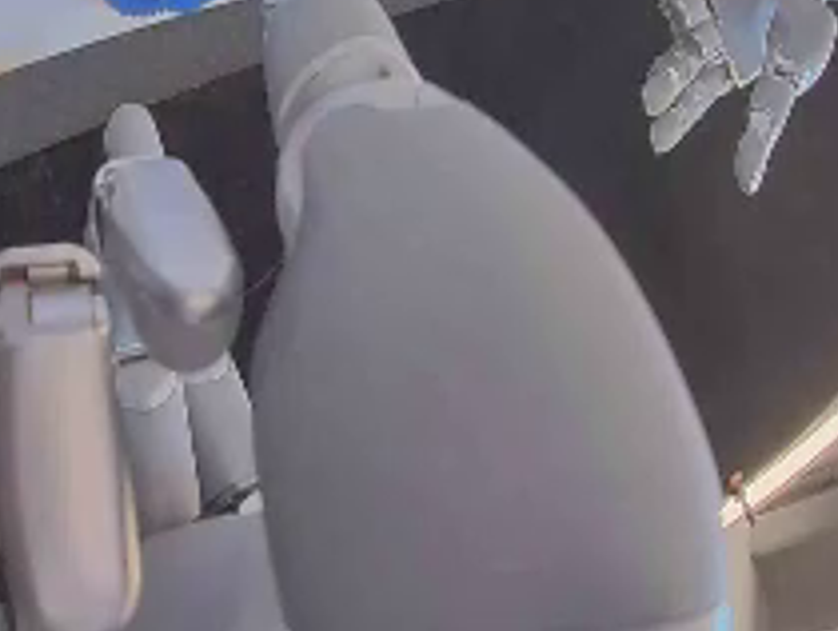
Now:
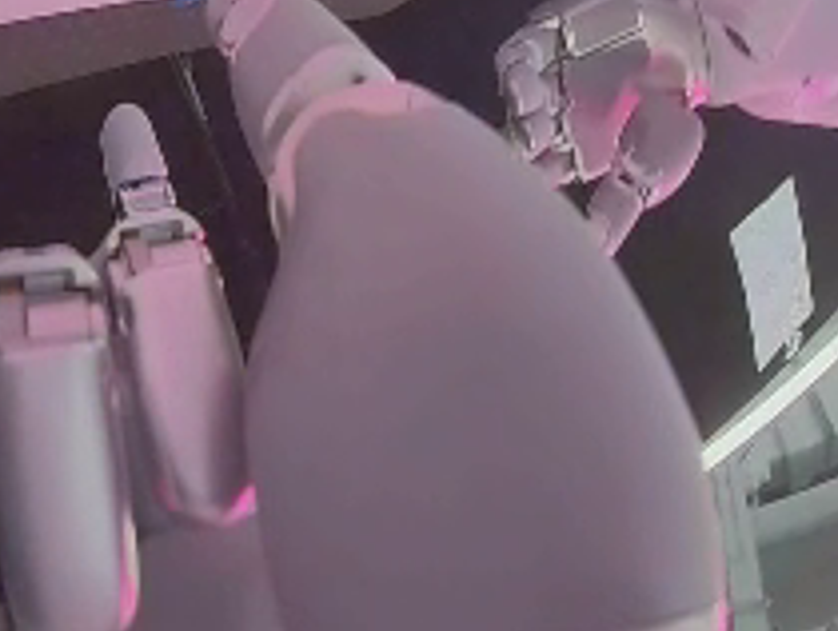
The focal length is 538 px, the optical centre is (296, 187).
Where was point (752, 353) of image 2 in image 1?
out of view
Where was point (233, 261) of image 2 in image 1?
hidden
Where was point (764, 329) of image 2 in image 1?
out of view
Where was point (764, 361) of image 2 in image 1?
out of view
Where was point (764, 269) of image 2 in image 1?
out of view
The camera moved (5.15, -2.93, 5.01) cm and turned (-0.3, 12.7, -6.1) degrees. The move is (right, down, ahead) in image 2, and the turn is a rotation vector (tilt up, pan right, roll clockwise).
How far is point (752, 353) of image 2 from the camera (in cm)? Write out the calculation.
Same point in image 1: out of view, so can't triangulate
Depth: about 94.2 cm
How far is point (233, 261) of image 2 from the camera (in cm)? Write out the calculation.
Same point in image 1: hidden, so can't triangulate
Depth: about 94.6 cm
